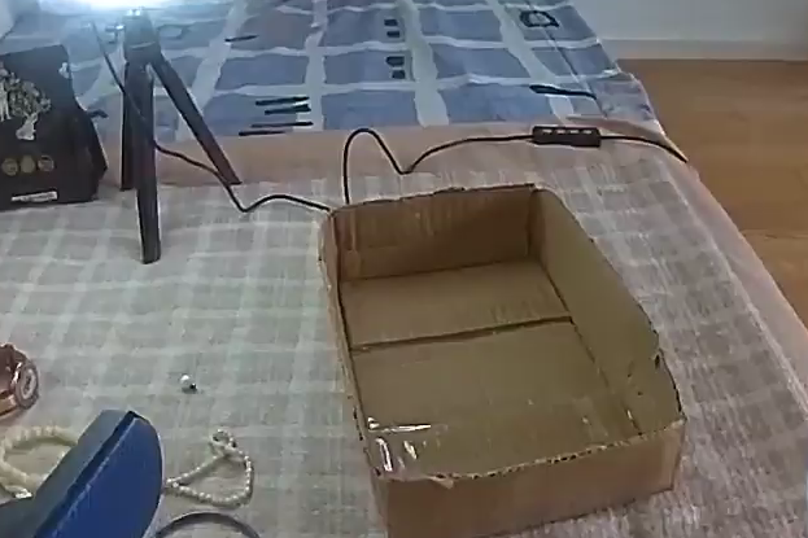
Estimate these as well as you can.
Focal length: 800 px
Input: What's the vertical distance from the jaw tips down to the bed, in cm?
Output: 25.5 cm.
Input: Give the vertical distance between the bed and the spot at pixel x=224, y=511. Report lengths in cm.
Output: 0.0 cm.
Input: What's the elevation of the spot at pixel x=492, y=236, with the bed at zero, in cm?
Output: 3.2 cm.
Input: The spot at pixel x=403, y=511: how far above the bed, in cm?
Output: 3.9 cm.
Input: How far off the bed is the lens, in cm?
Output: 34.8 cm.
